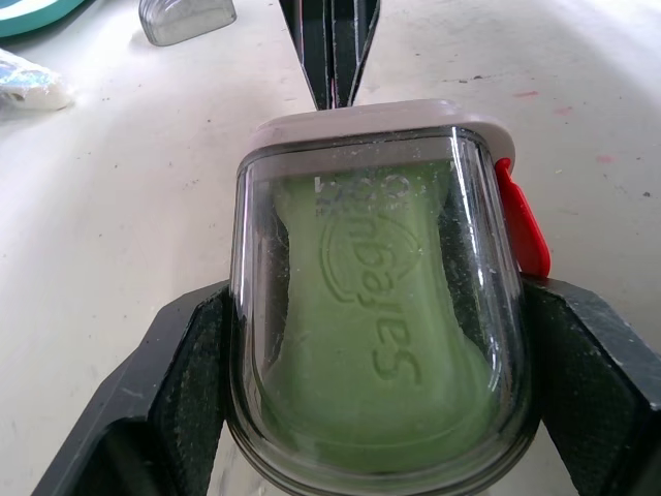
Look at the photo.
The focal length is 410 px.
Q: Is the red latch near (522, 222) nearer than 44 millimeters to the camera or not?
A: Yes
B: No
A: B
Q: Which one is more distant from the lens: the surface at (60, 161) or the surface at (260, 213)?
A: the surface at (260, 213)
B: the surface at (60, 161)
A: B
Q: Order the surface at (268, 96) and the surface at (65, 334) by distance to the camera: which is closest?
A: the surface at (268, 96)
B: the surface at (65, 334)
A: B
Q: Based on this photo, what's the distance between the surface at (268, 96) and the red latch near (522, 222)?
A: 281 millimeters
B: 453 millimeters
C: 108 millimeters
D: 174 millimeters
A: D
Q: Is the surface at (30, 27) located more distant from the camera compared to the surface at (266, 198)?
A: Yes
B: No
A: A
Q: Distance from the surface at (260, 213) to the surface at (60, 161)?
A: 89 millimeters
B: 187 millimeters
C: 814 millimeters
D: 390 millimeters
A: B
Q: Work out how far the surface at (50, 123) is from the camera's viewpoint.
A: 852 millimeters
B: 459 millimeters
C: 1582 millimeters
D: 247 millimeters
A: D
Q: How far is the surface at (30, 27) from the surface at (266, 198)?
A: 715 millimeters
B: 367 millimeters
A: B
